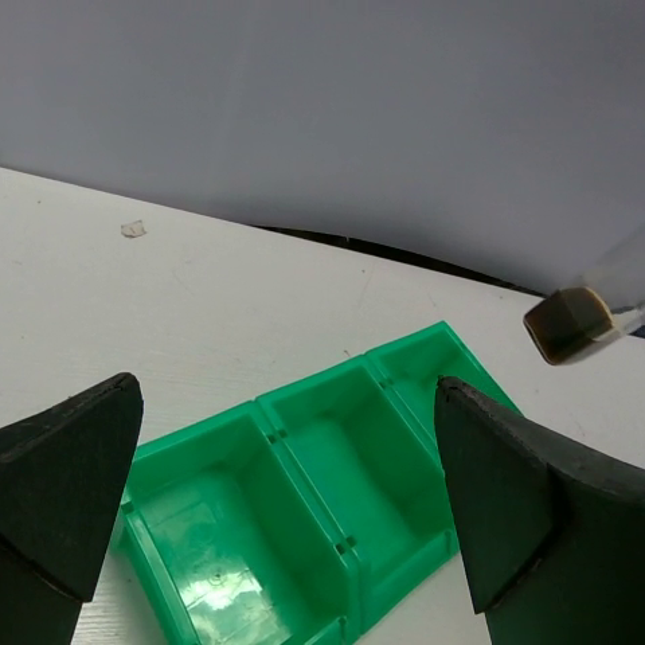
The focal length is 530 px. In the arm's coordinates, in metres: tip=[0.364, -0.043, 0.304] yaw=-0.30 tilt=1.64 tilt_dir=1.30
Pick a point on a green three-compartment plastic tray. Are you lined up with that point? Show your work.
Green three-compartment plastic tray: at (285, 518)
Going straight down, the gripper lands at: (131, 632)
Gap right in the picture ≈ 0.089 m
Gap up in the picture ≈ 0.076 m
Picture right, in the arm's axes = (cos(yaw), sin(yaw)) = (cos(-0.30), sin(-0.30)) = (0.955, -0.296)
Picture up, in the arm's axes = (-sin(yaw), cos(yaw)) = (0.296, 0.955)
Move = gap right × picture right + gap up × picture up = 0.089 × (0.955, -0.296) + 0.076 × (0.296, 0.955) = (0.107, 0.046) m
Target = tip + move = (0.364, -0.043) + (0.107, 0.046) = (0.471, 0.003) m
Length of the move = √(0.107² + 0.046²) = 0.116 m
Lined up (within 0.02 m)? 0.116 ≥ 0.02, so no
